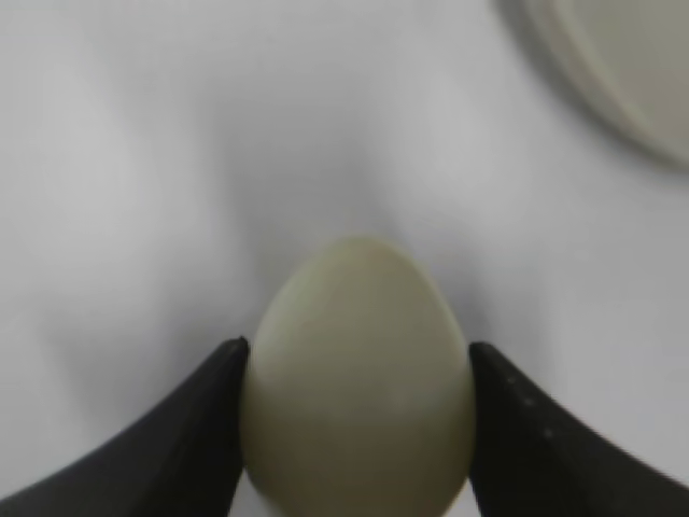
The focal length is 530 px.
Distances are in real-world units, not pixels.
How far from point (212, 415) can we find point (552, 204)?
13.5 cm

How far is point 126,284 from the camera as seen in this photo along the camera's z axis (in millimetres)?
159

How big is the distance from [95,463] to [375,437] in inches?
1.78

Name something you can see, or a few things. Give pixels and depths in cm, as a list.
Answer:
- egg [361, 378]: 9.6 cm

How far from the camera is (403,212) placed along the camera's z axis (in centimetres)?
17.2

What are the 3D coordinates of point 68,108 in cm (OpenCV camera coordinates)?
(-7.6, -3.7, 14.4)

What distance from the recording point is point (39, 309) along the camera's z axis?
155mm

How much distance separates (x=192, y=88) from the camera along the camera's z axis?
0.15m

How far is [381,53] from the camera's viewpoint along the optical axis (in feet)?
0.52

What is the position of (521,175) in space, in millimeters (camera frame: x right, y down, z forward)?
(58, -23, 176)

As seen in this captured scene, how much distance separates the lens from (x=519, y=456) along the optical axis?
0.278 ft

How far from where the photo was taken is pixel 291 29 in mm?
152

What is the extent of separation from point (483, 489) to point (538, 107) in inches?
4.72

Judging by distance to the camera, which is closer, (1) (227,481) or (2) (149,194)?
(1) (227,481)

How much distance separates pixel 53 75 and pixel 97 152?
0.87 inches

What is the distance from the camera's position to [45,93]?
0.14 meters

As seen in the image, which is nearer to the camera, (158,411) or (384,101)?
(158,411)
